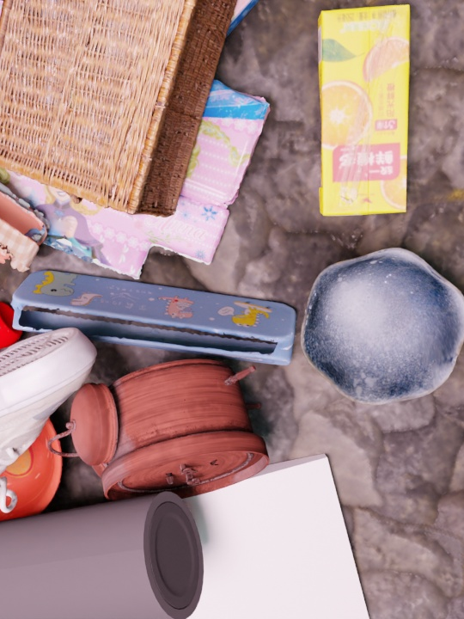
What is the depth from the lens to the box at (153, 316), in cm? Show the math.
Opposite edges: (11, 297), (296, 335)
True span parallel to the image plane ≈ 21.1 cm
Span in pixels = √((296 − 11)² + (335 − 297)²) = 288 px
Focal length ≈ 790 px
Depth = focal length × true span / span in pixels = 790 × 21.1 / 288 = 57.9 cm
